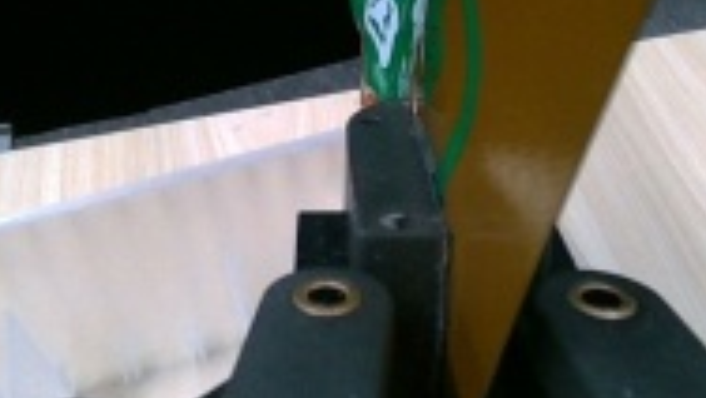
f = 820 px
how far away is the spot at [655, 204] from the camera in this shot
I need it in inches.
14.5 inches

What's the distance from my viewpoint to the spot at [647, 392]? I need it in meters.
0.062 meters

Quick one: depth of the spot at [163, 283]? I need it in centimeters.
29.6 centimeters

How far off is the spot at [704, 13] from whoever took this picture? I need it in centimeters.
125.3 centimeters

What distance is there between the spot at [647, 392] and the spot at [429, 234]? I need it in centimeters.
2.5 centimeters

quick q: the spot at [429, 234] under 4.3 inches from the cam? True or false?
true

